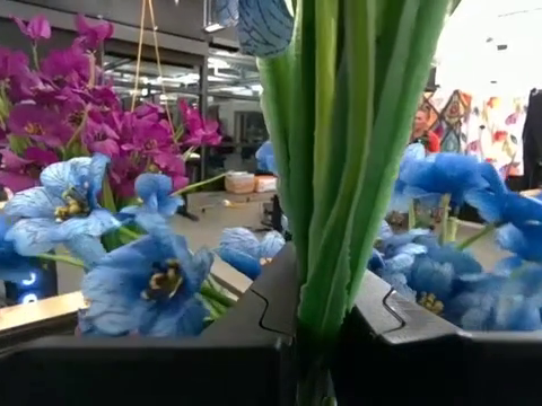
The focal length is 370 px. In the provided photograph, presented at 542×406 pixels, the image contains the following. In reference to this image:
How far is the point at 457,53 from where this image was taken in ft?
15.785

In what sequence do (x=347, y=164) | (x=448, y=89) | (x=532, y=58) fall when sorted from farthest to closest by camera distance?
(x=448, y=89)
(x=532, y=58)
(x=347, y=164)

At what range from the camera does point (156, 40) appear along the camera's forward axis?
406.6cm

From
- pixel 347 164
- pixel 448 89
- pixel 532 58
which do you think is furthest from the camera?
pixel 448 89

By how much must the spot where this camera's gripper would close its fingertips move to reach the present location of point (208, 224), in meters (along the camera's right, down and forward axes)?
(-0.722, 0.231, 4.082)

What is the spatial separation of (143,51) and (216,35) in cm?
93.8

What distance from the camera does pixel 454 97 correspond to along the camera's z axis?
4.782 meters

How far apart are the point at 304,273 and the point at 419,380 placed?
0.097 feet

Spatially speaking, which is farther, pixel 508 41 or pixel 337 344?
pixel 508 41

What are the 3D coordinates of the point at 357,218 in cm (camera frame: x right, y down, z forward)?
(1.5, 0.3, 6.3)

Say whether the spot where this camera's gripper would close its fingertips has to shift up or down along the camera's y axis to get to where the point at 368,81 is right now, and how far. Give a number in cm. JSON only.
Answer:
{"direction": "up", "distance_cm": 3.6}

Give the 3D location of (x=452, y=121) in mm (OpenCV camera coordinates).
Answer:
(2419, -1092, 4795)

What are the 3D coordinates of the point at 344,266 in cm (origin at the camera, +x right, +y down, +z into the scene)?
(1.3, 1.1, 6.6)

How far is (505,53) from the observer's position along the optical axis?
4.335 meters

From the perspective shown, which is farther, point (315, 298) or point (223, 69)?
point (223, 69)

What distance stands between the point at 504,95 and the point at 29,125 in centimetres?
524.3

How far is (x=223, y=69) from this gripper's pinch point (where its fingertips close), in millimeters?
4946

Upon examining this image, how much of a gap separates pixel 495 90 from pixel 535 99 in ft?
1.741

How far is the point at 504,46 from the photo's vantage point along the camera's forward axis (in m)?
4.339

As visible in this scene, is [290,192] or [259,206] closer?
[290,192]

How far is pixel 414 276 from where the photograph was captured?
5.15 inches

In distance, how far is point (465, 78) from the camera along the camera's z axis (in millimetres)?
4735

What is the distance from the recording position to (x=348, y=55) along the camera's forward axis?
5.4cm

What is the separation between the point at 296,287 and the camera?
2.94 inches

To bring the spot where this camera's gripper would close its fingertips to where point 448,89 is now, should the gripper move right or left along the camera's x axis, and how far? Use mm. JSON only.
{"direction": "right", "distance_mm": 2380}

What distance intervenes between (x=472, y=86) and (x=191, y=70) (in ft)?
11.814

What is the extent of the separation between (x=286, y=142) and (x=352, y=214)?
0.69 inches
